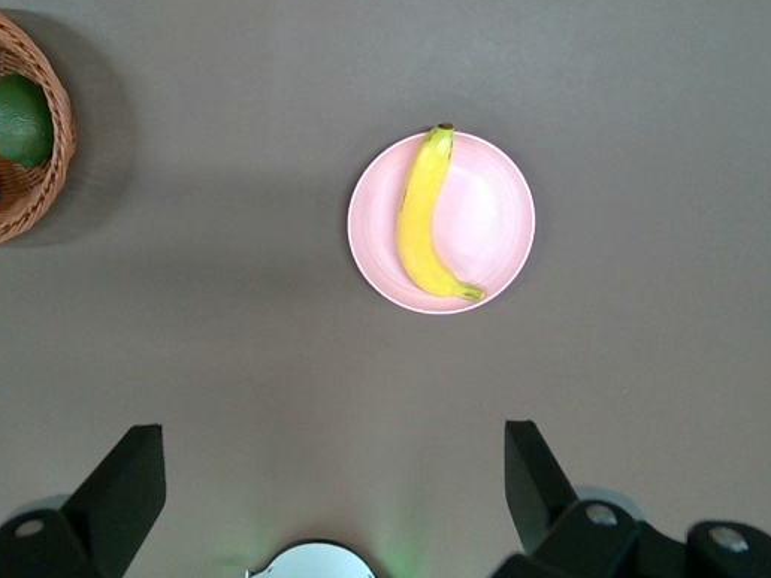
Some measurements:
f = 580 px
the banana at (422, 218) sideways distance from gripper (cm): right 6.6
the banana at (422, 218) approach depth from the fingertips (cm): 43.6
